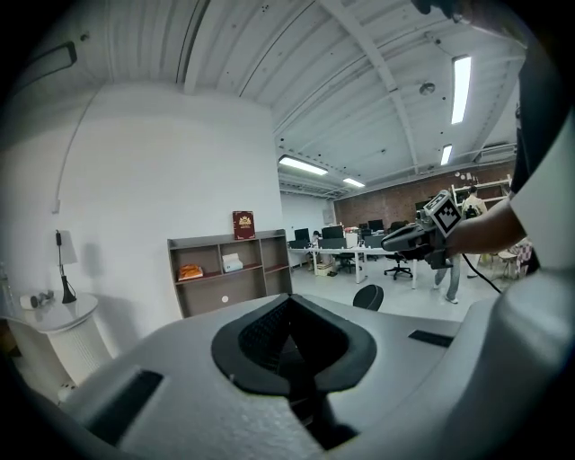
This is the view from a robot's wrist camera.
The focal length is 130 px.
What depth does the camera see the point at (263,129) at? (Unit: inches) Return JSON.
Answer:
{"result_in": 52}
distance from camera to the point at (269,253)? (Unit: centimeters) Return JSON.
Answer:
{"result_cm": 123}
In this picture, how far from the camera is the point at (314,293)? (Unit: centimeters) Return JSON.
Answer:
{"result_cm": 256}
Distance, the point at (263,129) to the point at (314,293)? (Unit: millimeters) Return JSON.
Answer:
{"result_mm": 2844}
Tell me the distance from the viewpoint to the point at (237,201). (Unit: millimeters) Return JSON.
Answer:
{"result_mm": 1092}
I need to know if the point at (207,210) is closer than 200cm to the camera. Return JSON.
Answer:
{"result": true}
